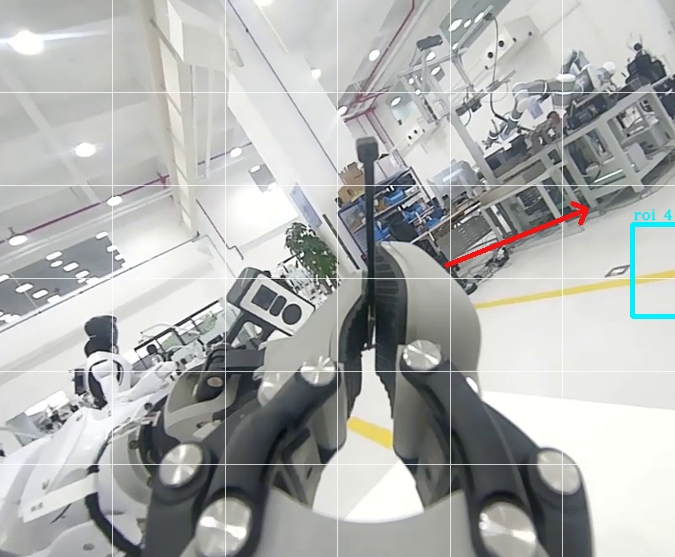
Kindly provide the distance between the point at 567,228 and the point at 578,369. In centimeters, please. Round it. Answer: 229 cm.
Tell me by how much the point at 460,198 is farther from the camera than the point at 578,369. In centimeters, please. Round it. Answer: 275 cm.
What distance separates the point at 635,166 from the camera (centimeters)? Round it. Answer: 314 cm.
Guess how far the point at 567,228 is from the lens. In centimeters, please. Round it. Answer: 343 cm.
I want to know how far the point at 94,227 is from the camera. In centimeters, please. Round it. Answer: 759 cm.
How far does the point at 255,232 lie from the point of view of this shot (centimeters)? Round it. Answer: 788 cm.
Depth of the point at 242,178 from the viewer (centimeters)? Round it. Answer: 797 cm.
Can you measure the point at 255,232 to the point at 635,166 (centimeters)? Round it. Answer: 644 cm.
